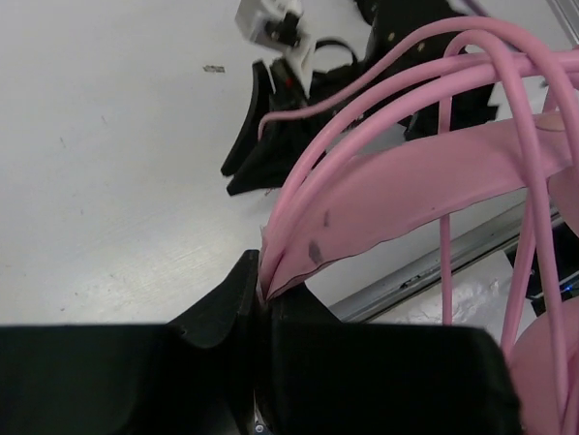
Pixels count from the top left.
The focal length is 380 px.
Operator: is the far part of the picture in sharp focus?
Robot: no, the things at the top look a bit blurry.
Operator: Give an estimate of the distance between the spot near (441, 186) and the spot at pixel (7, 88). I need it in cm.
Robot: 63.4 cm
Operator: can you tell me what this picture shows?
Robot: a close-up of black gripper fingers meeting a pink piece with curved strands, above a pale, scuffed surface with another black gripper-like device near the top.
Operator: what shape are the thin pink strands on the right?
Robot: they're long, thin and curved into arcs.
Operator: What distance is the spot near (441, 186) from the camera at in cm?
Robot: 10.1 cm
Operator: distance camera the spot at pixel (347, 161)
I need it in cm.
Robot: 11.0 cm
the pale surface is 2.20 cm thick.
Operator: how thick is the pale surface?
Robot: 2.20 cm
